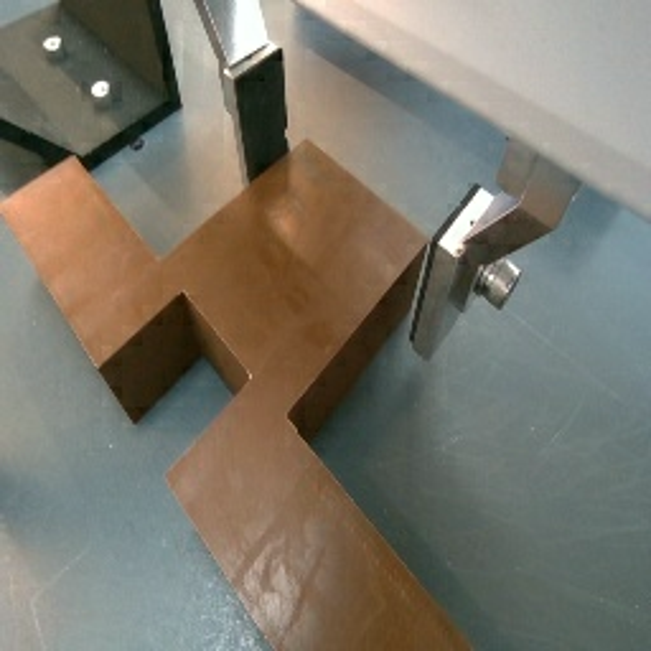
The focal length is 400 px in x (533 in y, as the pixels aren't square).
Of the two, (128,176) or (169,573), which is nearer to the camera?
(169,573)

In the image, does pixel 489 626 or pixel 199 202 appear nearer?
pixel 489 626

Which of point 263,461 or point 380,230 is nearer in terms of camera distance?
point 263,461

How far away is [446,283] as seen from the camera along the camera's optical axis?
0.117 metres

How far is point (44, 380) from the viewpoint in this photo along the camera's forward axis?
14.5 centimetres

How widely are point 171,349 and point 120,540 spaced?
0.155 ft

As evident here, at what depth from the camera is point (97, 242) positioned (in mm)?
135

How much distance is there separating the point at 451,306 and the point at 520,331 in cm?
5.0

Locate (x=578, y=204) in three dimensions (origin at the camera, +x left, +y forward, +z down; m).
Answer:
(-0.126, 0.190, -0.044)

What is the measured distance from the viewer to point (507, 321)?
0.524ft

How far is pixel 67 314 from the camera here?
0.122 meters

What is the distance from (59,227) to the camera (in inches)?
5.41

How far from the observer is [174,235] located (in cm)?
17.7

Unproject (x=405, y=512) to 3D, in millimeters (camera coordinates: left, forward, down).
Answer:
(-28, 127, 45)

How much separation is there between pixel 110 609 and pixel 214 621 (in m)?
0.031

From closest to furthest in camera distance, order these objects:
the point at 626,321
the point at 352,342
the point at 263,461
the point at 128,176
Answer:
the point at 263,461
the point at 352,342
the point at 626,321
the point at 128,176

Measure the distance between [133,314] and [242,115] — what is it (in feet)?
0.237

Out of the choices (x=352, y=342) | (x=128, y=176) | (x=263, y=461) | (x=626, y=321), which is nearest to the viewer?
(x=263, y=461)

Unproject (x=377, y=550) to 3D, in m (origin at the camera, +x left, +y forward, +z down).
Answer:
(-0.014, 0.092, 0.039)

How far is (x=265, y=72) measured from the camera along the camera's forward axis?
6.00 inches

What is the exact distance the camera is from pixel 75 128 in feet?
0.653

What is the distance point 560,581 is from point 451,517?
0.111ft

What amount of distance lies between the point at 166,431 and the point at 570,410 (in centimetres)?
14.5
